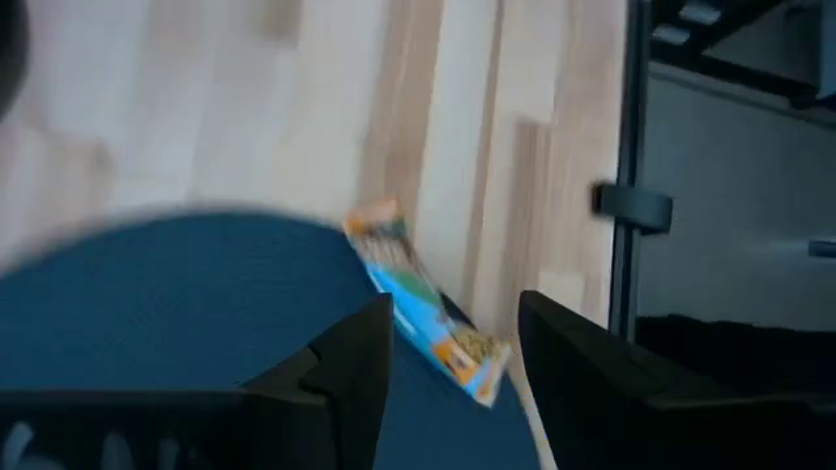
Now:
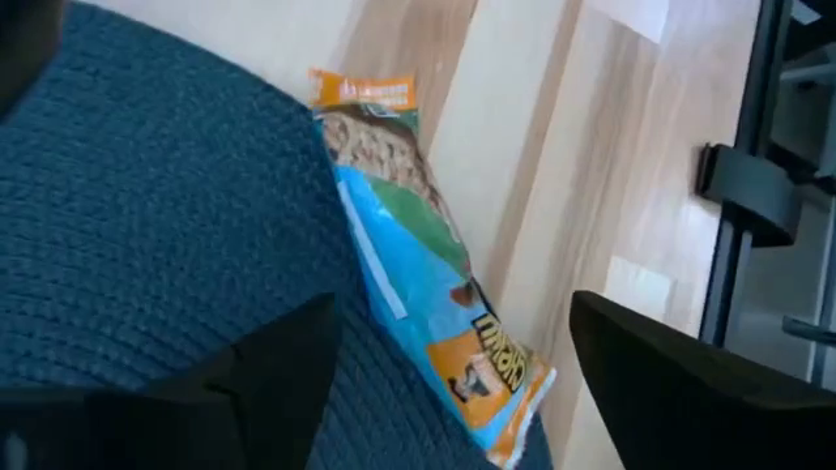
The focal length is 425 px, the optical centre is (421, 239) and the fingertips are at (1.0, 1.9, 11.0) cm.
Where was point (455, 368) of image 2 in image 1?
[446, 356]
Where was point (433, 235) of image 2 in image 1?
[421, 292]
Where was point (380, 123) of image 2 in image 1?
[383, 237]
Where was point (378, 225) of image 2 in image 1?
[393, 292]
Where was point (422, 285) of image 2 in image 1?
[421, 318]
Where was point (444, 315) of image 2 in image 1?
[434, 331]
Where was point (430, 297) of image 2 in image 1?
[426, 322]
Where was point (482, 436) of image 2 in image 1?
[470, 388]
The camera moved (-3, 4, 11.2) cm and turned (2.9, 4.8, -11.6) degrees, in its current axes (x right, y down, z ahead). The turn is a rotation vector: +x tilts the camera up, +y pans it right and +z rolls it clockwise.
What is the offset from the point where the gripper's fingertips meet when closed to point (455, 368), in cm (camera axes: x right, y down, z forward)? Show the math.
In image 1: (446, 356)
Lens distortion: small
With the camera's turn undone = (446, 356) rotated by (-2.9, -4.8, 11.6) degrees = (384, 379)
Disparity in x = 384 - 455 = -71 px
Pixels from centre = 384 - 421 = -37 px
Depth = (focal length * move right - pixels from centre * move ahead) / disparity = (425 * (-3) - (-37) * 11.2) / (-71) = (-1275 - (-414.4)) / (-71) = -860.6 / (-71) = 12.1 cm
Right of the camera = (x - centre x) * depth / focal length = (455 - 421) * 12.1 / 425 = 1.0 cm
Down from the camera = (y - centre y) * depth / focal length = (368 - 239) * 12.1 / 425 = 3.7 cm
Offset = (right, down, depth) - fingertips = (1.0, 3.7, 12.1) - (1.0, 1.9, 11.0) = (0.0, 1.8, 1.1) cm
If I closed now, would that point be between the fingertips? no
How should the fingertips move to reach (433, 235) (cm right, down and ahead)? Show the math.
In image 1: (421, 292)
Lens distortion: small
With the camera's turn undone = (421, 292) rotated by (-2.9, -4.8, 11.6) degrees = (372, 309)
Disparity in y = 309 - 235 = 74 px
Pixels from centre = 309 - 239 = 70 px
Depth = (focal length * move down - pixels from centre * move ahead) / disparity = (425 * 4 - 70 * 11.2) / 74 = (1700 - 784) / 74 = 916 / 74 = 12.4 cm
Right of the camera = (x - centre x) * depth / focal length = (433 - 421) * 12.4 / 425 = 0.4 cm
Down from the camera = (y - centre y) * depth / focal length = (235 - 239) * 12.4 / 425 = -0.1 cm
Offset = (right, down, depth) - fingertips = (0.4, -0.1, 12.4) - (1.0, 1.9, 11.0) = (-0.6, -2.0, 1.4) cm
If I closed now, would that point be between the fingertips? no
